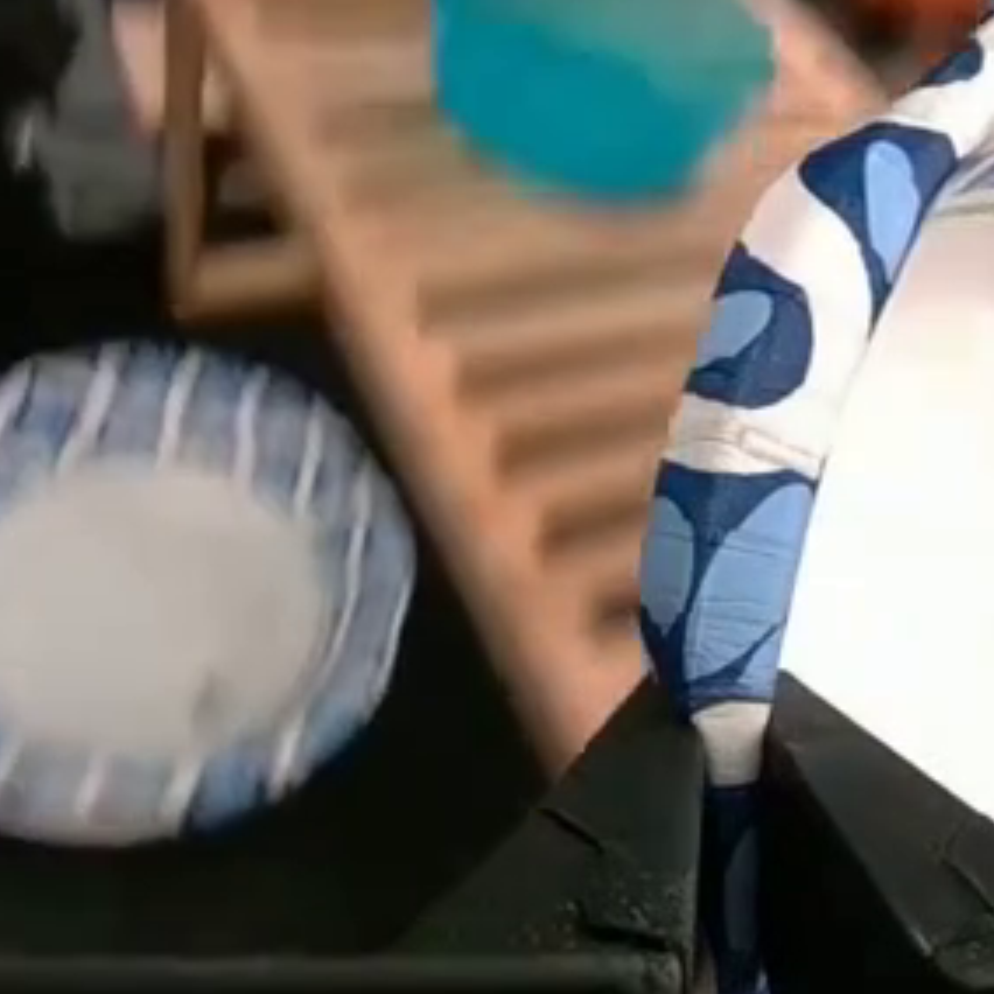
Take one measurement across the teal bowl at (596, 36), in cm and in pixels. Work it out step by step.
Real size ≈ 10.9 cm
Edge pixels: (434, 43), (768, 80)
Size in the image = √((768 - 434)² + (80 - 43)²) = 336 px
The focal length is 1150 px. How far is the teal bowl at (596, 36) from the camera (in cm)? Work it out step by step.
Distance = focal length · real size / size in the image = 1150 · 10.9 / 336 = 37.3 cm
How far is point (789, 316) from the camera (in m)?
0.093
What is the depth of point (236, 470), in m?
0.476
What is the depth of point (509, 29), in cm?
35.5
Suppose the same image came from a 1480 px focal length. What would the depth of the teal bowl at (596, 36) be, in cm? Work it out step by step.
Distance = focal length · real size / size in the image = 1480 · 10.9 / 336 = 48.0 cm
